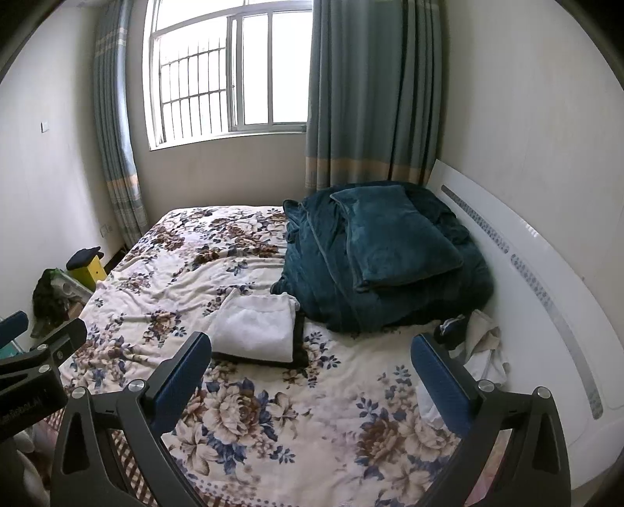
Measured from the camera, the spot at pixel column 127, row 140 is 145.2 centimetres away.
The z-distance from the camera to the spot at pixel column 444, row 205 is 113.5 centimetres.
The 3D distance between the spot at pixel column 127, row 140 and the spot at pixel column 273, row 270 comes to 188.4 centimetres.
